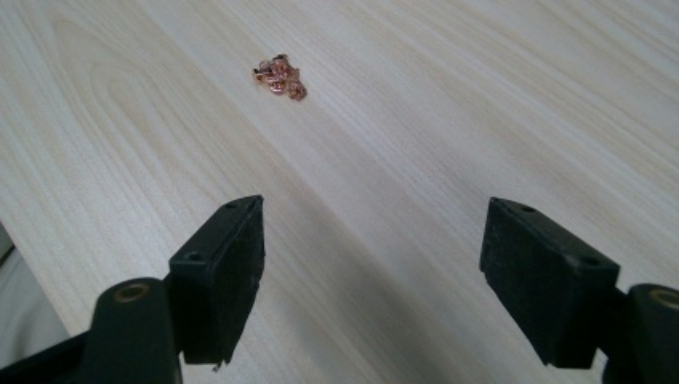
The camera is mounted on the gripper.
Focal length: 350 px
> Please tell me the depth of the point at 527,266 as seen from the camera.
Approximately 80 mm
> Need depth of the point at 353,279 from the camera.
Approximately 136 mm
> Distance of the point at 455,157 from the lens?
Approximately 149 mm
> Find out if the point at 606,303 is farther than 30 mm from the camera
Yes
> What's the distance from my viewpoint to the point at 300,64?
Approximately 165 mm
> Along the viewing direction, how far away is the point at 486,146?
Approximately 151 mm
